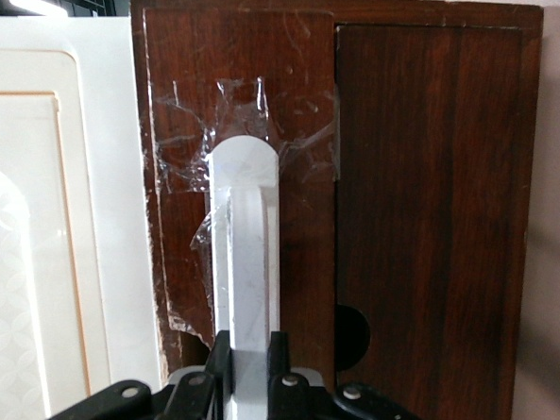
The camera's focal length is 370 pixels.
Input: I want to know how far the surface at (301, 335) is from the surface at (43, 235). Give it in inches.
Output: Measured point to point, the surface at (301, 335) and the surface at (43, 235) are 5.5 in apart.
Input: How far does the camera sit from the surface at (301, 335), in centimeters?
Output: The estimated depth of the surface at (301, 335) from the camera is 19.0 cm.
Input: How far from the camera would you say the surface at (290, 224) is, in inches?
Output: The surface at (290, 224) is at a depth of 7.2 in.
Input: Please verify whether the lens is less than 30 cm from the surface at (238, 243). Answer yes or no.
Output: yes
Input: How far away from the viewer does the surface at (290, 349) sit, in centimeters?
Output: Looking through the camera, the surface at (290, 349) is about 19.0 cm away.
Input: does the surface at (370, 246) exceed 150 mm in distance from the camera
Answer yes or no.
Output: yes
